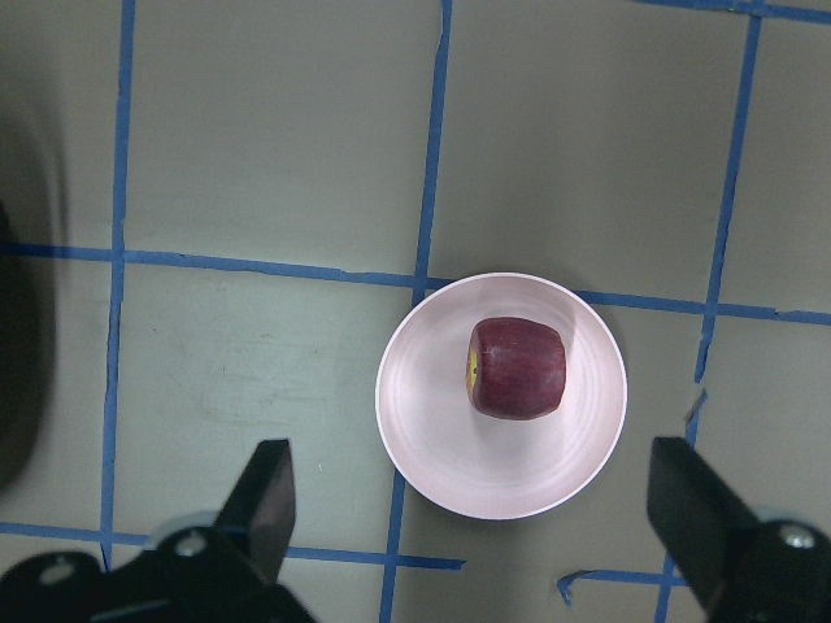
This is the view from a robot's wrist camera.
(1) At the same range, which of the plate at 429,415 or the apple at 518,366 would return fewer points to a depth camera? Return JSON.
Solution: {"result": "the apple"}
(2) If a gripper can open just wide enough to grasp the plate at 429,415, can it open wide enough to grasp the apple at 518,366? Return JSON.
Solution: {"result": "yes"}
